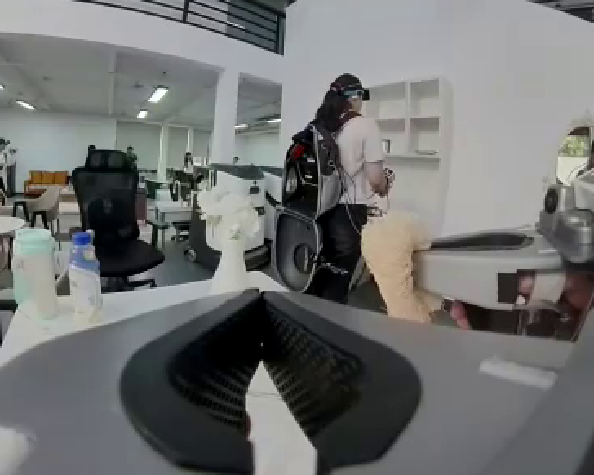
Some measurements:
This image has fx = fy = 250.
Query: From where the camera is, is the scrubber seen at (x=397, y=258) the more distant one compared to the spot at (x=353, y=26)?
Result: Nope.
Query: Give me the depth of the spot at (x=252, y=186). Use cm. Roughly is fine. Number only.
Result: 237
Query: The spot at (x=464, y=278): more than 7 cm from the lens or not?
Result: Yep.
Query: Between the spot at (x=464, y=278) and the scrubber seen at (x=397, y=258), how far is it (cm)? Roughly is fine. Number only.
Result: 4
Query: Would the spot at (x=139, y=23) be farther from the viewpoint than the spot at (x=111, y=123)?
Result: Nope.
Query: Could you estimate how far the spot at (x=239, y=33) is from the camera (cm)? Roughly is fine. Number only.
Result: 273
Query: Give the depth of the spot at (x=252, y=252) relative to the camera. Use cm. Roughly is fine. Number only.
Result: 260
